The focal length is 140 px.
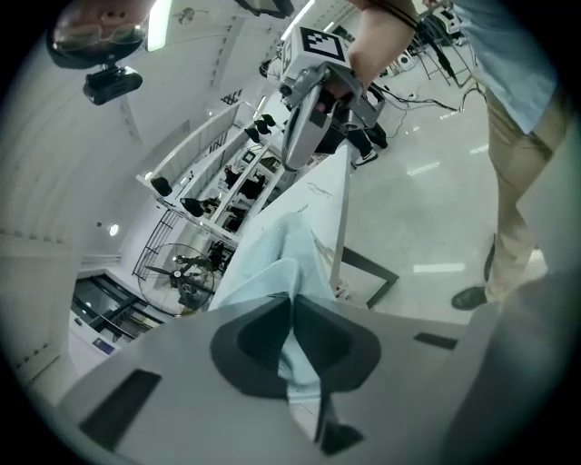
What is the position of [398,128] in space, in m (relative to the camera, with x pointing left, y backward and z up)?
(-1.361, -1.224, 1.270)

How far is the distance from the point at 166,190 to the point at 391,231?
202.2 cm

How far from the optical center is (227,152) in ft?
5.57

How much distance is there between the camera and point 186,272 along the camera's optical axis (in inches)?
47.11

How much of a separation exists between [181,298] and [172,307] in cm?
13.6

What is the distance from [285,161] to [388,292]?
0.91 meters

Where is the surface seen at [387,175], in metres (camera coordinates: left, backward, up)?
(-0.931, -1.107, 0.512)

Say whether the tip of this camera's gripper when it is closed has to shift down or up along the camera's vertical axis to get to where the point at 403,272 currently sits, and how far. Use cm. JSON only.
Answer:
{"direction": "down", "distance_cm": 20.7}

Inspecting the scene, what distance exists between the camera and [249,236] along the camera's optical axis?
65.1 centimetres

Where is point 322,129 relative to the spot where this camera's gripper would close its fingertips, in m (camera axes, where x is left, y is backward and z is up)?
(-0.030, -0.027, 0.170)

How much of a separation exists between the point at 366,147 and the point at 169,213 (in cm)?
811.3

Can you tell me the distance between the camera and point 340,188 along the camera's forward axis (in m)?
0.24

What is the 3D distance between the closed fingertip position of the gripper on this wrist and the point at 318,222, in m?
0.16

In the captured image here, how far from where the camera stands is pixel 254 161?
1696mm

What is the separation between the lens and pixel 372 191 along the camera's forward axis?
117.6 cm

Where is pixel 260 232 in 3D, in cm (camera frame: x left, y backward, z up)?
(11.1, -51.7, -1.5)

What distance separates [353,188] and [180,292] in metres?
2.10

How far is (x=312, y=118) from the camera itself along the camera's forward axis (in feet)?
0.42

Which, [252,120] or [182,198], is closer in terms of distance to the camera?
[182,198]

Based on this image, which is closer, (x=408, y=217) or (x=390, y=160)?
(x=408, y=217)

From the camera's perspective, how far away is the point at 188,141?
4.098ft

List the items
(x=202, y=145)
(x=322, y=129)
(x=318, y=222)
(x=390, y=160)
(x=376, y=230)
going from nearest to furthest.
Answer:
(x=322, y=129) < (x=318, y=222) < (x=376, y=230) < (x=390, y=160) < (x=202, y=145)

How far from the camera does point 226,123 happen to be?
189.1 centimetres

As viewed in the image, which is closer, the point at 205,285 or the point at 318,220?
the point at 318,220

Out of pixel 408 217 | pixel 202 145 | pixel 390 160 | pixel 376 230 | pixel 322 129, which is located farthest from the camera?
pixel 202 145

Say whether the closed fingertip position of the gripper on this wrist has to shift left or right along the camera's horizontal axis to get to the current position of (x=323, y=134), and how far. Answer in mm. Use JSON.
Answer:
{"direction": "right", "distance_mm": 32}

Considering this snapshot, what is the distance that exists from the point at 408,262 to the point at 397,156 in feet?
3.63
